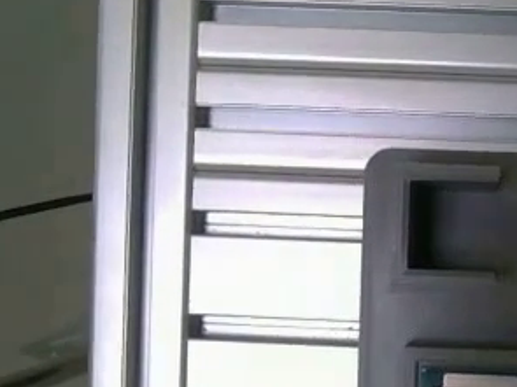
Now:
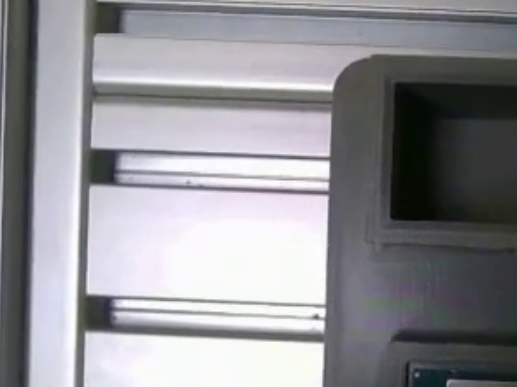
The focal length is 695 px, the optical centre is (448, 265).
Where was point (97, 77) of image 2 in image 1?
[196, 159]
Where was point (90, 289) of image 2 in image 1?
[191, 310]
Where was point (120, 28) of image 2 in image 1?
[210, 122]
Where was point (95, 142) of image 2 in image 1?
[195, 205]
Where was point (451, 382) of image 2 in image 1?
[447, 375]
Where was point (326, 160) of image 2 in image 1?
[360, 218]
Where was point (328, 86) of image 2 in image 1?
[361, 166]
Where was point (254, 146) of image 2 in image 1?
[308, 208]
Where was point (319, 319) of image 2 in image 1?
[354, 330]
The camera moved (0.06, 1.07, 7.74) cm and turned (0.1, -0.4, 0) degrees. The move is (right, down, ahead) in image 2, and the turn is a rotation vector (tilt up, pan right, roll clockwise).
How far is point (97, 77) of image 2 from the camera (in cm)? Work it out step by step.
Same point in image 1: (196, 159)
Lens distortion: small
Corrected for the turn = (196, 159) rotated by (-0.1, 0.4, 0) degrees = (202, 161)
Parallax in x = 202 - 97 = 105 px
Pixels from centre = 202 - 448 = -246 px
Depth = (focal length * move right - pixels from centre * move ahead) / parallax = (695 * 0.06 - (-246) * 7.74) / 105 = (41.7 - (-1904.04)) / 105 = 1945.74 / 105 = 18.5 cm
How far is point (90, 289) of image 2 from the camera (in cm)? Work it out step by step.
Same point in image 1: (191, 310)
Lens distortion: small
Corrected for the turn = (191, 310) rotated by (-0.1, 0.4, 0) degrees = (196, 311)
Parallax in x = 196 - 90 = 106 px
Pixels from centre = 196 - 448 = -252 px
Depth = (focal length * move right - pixels from centre * move ahead) / parallax = (695 * 0.06 - (-252) * 7.74) / 106 = (41.7 - (-1950.48)) / 106 = 1992.18 / 106 = 18.8 cm
